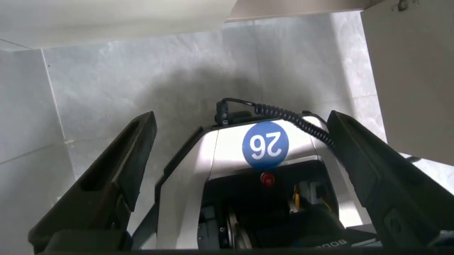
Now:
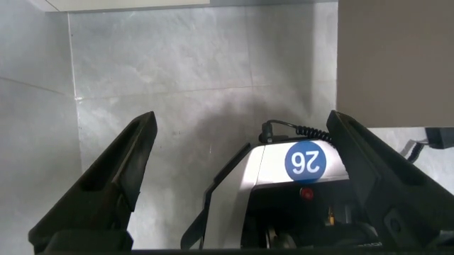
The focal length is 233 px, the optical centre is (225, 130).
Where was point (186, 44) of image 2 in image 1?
[189, 69]
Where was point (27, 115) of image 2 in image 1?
[19, 192]
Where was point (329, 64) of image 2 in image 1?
[342, 80]
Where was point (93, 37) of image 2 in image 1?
[76, 67]
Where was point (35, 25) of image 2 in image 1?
[5, 76]
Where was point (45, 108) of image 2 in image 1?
[36, 172]
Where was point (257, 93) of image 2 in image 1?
hidden
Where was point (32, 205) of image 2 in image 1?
out of view
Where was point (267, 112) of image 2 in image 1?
hidden
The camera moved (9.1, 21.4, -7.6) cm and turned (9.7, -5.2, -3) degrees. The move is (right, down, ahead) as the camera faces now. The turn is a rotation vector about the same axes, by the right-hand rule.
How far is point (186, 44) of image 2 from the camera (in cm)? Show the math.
In image 1: (189, 69)
Lens distortion: small
Without the rotation = (189, 69) rotated by (-9.7, 5.2, 3) degrees = (213, 109)
Shift in y = 109 − 44 = 65 px
Pixels from centre = 109 − 130 = -21 px
Depth = (focal length × move down − pixels from centre × move ahead) ÷ shift = (233 × 21.4 − (-21) × (-7.6)) ÷ 65 = (4986.2 − 159.6) ÷ 65 = 4826.6 ÷ 65 = 74.3 cm
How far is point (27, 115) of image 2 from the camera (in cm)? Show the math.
In image 1: (19, 192)
Lens distortion: small
Without the rotation = (19, 192) rotated by (-9.7, 5.2, 3) degrees = (40, 220)
Shift in y = 220 − 115 = 105 px
Pixels from centre = 220 − 130 = 90 px
Depth = (focal length × move down − pixels from centre × move ahead) ÷ shift = (233 × 21.4 − 90 × (-7.6)) ÷ 105 = (4986.2 − (-684)) ÷ 105 = 5670.2 ÷ 105 = 54.0 cm
